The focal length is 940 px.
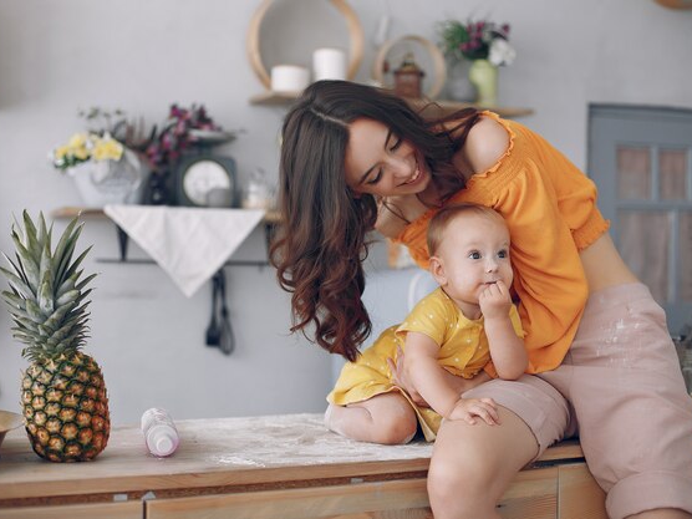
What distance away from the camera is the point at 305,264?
6.15 feet

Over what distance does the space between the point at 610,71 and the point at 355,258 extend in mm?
2848

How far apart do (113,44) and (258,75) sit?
1.78ft

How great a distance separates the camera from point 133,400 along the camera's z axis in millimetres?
3532

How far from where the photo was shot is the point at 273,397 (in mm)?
3767

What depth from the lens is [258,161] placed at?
371 cm

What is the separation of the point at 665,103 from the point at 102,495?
367 centimetres

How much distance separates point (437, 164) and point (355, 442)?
1.86 feet

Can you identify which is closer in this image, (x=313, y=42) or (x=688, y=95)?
(x=313, y=42)

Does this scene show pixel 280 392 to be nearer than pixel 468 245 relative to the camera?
No

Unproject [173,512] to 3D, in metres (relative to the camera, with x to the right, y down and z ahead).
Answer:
(-0.28, 0.41, 1.52)

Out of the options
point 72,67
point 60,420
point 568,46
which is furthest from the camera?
point 568,46

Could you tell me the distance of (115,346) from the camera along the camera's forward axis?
11.5 feet

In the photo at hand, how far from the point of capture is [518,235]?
1.82 metres

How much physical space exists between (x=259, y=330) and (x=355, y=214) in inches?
77.0

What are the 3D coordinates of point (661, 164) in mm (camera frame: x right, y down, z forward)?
(1505, -451, 4480)

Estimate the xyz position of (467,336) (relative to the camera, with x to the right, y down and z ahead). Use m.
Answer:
(0.24, 0.15, 1.86)

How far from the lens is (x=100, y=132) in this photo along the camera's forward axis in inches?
134

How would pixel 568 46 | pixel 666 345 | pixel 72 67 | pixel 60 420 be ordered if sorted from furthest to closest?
pixel 568 46 > pixel 72 67 > pixel 666 345 > pixel 60 420

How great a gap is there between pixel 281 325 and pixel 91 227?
0.83 metres

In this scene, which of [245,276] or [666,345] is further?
[245,276]

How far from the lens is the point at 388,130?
5.81ft

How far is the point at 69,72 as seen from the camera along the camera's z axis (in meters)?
3.45
